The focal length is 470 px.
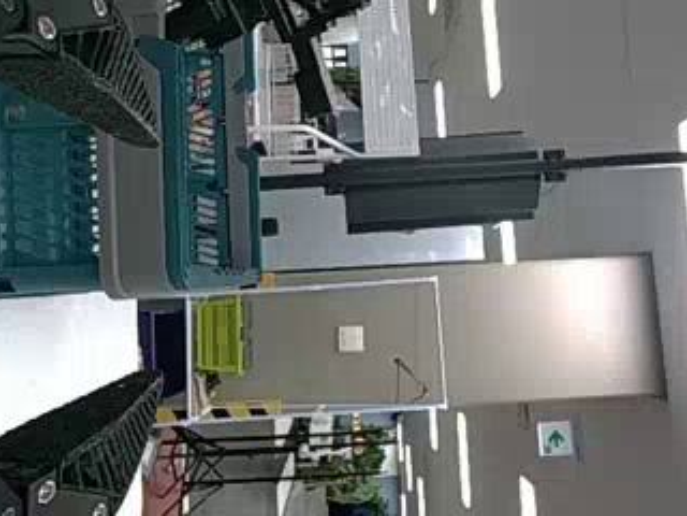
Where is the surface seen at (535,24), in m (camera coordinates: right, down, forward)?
(1.496, -1.814, 3.592)

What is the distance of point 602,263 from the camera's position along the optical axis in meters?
2.34

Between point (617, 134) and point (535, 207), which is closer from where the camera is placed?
point (535, 207)

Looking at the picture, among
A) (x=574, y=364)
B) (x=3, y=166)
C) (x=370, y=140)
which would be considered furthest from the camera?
(x=574, y=364)

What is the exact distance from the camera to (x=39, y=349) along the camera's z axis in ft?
1.73

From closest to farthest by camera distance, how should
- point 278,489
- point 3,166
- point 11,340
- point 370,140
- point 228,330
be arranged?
point 3,166 < point 11,340 < point 370,140 < point 228,330 < point 278,489

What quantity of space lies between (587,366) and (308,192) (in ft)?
5.39

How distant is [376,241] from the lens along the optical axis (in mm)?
2396

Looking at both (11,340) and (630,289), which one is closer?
(11,340)

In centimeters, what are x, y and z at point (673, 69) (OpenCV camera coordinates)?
(152.9, -87.2, 213.6)

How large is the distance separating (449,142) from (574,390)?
1.41m

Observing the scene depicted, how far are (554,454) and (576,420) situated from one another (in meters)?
0.31

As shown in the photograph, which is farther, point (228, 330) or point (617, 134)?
point (617, 134)

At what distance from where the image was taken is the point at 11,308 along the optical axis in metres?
0.48

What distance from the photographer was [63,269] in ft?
1.07

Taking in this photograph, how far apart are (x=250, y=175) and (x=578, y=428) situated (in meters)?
3.20

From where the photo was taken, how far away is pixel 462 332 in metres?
2.32

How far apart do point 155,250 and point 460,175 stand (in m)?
1.44

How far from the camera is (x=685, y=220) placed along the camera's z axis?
6.883 ft

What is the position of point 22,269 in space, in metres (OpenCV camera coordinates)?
(-0.227, 0.008, 0.327)

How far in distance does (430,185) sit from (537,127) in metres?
2.38

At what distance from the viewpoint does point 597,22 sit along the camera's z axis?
9.012ft

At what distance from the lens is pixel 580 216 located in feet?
9.86
